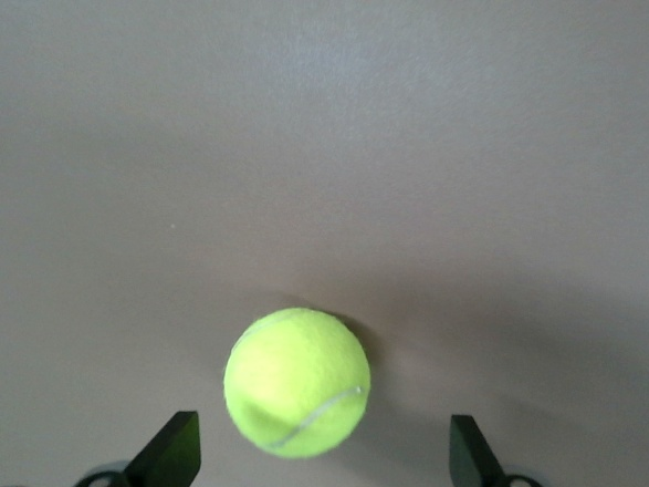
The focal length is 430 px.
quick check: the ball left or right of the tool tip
Left
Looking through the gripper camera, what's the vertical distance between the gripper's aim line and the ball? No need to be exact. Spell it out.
Nineteen millimetres up
